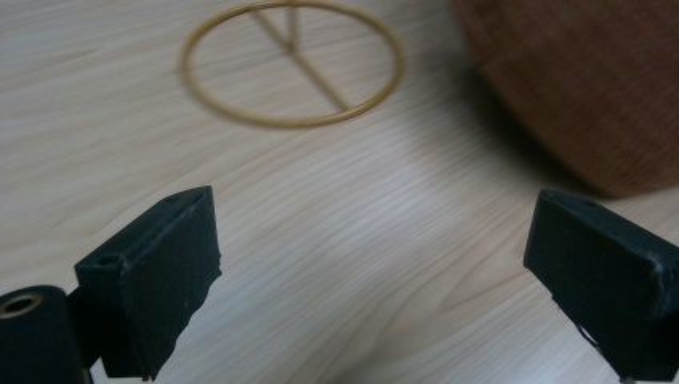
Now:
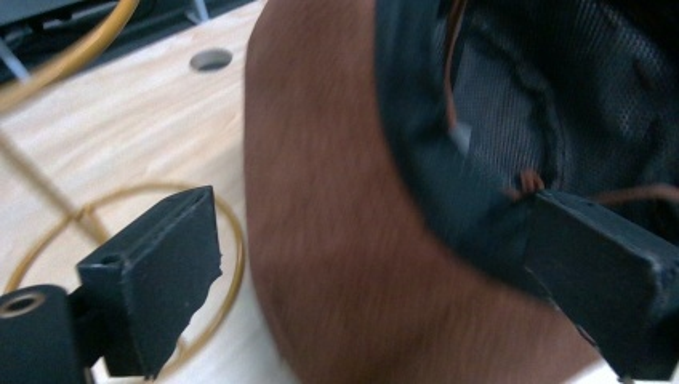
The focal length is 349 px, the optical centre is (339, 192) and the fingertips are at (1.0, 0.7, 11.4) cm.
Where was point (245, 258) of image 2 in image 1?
[403, 69]
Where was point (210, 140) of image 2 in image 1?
out of view
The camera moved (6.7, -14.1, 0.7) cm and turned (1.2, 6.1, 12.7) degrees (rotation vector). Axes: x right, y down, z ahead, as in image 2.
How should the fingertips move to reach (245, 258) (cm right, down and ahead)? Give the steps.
Same point in image 1: (403, 69)
Lens distortion: small
Without the rotation = (403, 69) rotated by (-1.2, -6.1, -12.7) degrees = (338, 71)
Parallax in y = 71 − 258 = -187 px
Pixels from centre = 71 − 192 = -121 px
Depth = (focal length × move down − pixels from centre × move ahead) ÷ parallax = (349 × (-14.1) − (-121) × 0.7) ÷ (-187) = (-4920.9 − (-84.7)) ÷ (-187) = -4836.2 ÷ (-187) = 25.9 cm
Right of the camera = (x − centre x) × depth ÷ focal length = (245 − 339) × 25.9 ÷ 349 = -7.0 cm
Down from the camera = (y − centre y) × depth ÷ focal length = (258 − 192) × 25.9 ÷ 349 = 4.9 cm
From the fingertips = (right, down, depth) − fingertips = (-7.0, 4.9, 25.9) − (1.0, 0.7, 11.4) = (-8.0, 4.2, 14.5) cm
Between the fingers? no
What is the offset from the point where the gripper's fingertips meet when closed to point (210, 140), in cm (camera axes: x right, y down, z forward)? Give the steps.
Same point in image 1: out of view, so can't triangulate
Estimated depth ≈ 33.4 cm
Right of the camera = (x − centre x) × depth ÷ focal length = (210 − 339) × 33.4 ÷ 349 = -12.3 cm
Down from the camera = (y − centre y) × depth ÷ focal length = (140 − 192) × 33.4 ÷ 349 = -5.0 cm
From the fingertips = (right, down, depth) − fingertips = (-12.3, -5.0, 33.4) − (1.0, 0.7, 11.4) = (-13.3, -5.7, 22.0) cm
Between the fingers? no
